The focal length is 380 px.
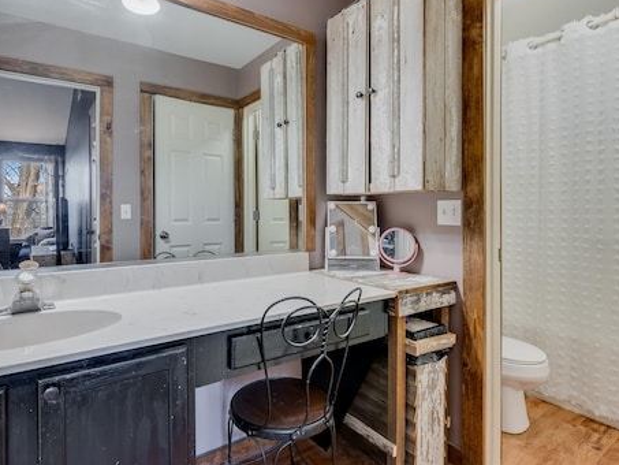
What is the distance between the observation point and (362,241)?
2.06 meters

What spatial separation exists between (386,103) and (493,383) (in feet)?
4.30

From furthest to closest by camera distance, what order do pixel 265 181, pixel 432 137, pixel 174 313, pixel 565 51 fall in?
pixel 565 51 → pixel 265 181 → pixel 432 137 → pixel 174 313

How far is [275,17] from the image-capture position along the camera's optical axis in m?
1.84

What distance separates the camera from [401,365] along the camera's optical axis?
1.60 m

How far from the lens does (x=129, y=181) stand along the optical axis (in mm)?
1474

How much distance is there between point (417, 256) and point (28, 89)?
1834 mm

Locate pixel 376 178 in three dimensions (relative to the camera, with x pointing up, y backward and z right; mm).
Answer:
(253, -1770, 300)

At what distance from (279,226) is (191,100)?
0.75 m

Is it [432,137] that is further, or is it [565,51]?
[565,51]

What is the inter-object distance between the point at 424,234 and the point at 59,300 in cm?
162

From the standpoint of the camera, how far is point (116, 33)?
1416mm

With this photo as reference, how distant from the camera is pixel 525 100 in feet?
8.05

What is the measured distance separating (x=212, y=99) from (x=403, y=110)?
87cm

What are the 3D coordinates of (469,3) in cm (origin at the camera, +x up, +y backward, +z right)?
(100, -166, 69)

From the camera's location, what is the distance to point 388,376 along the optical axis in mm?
1645

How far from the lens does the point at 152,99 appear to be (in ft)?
5.02

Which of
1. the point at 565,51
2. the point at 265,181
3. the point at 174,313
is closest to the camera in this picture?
the point at 174,313

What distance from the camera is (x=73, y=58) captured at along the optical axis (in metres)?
1.33

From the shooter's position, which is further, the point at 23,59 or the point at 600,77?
the point at 600,77

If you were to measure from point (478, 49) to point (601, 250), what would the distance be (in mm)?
1323

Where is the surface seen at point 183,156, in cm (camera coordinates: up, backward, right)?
(34, -164, -57)
